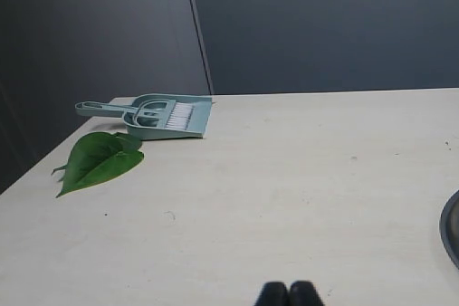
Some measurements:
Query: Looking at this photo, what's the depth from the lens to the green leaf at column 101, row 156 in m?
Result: 0.549
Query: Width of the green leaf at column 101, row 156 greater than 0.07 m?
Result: yes
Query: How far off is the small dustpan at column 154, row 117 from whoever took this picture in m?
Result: 0.616
